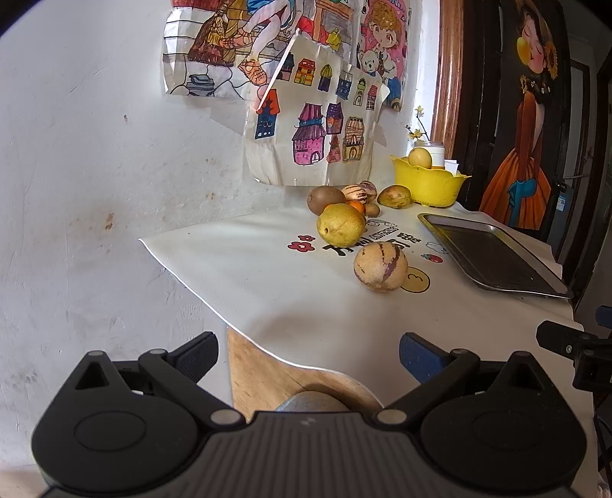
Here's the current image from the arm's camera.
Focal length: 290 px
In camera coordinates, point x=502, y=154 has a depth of 87.1 centimetres.
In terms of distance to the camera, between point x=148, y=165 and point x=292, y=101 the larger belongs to point x=292, y=101.
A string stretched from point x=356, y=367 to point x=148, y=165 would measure 31.4 centimetres.
